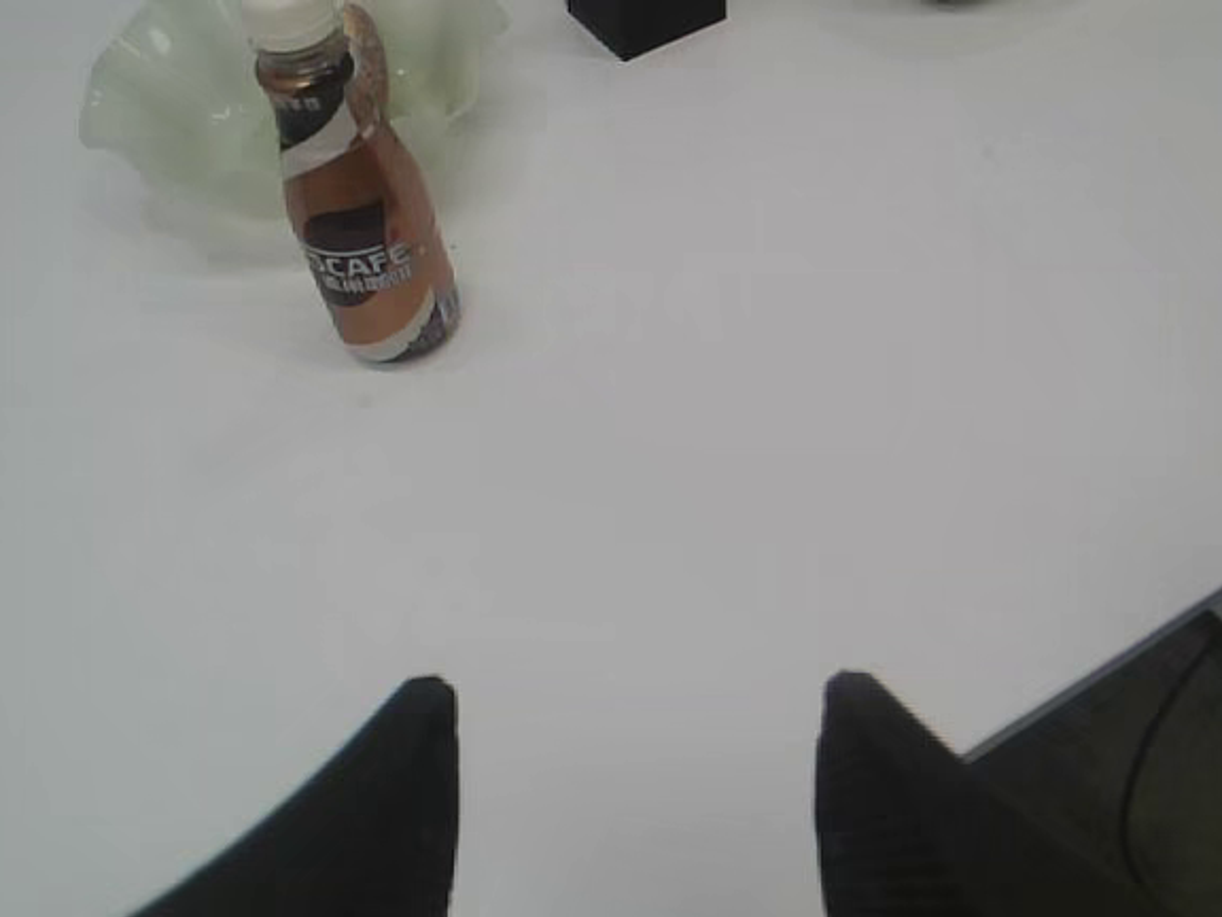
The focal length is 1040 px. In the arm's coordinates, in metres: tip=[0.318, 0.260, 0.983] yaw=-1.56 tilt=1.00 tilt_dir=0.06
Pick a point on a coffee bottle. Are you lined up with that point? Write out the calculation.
Coffee bottle: pixel (361, 200)
Going straight down, the gripper lands: below the picture
Error right in the picture: about -0.116 m
Error up in the picture: about 0.281 m
Picture right, in the arm's axes = (cos(yaw), sin(yaw)) = (cos(-1.56), sin(-1.56)) = (0.011, -1.000)
Picture up, in the arm's axes = (-sin(yaw), cos(yaw)) = (1.000, 0.011)
Move = error right * picture right + error up * picture up = -0.116 * (0.011, -1.000) + 0.281 * (1.000, 0.011) = (0.280, 0.119) m
Target = tip + move = (0.318, 0.260) + (0.280, 0.119) = (0.598, 0.379) m
Length of the move = sqrt(0.280^2 + 0.119^2) = 0.304 m
Lined up (within 0.02 m)? 0.304 >= 0.02, so no
